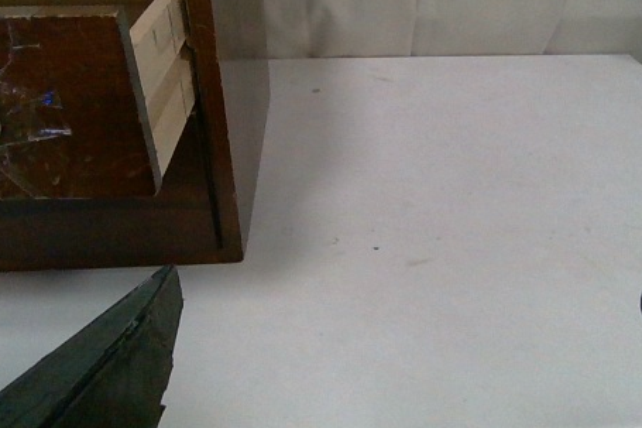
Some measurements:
How far away is the drawer at (31,109) from the hand's fingertips?
[A] 17.4 cm
[B] 26.0 cm

A

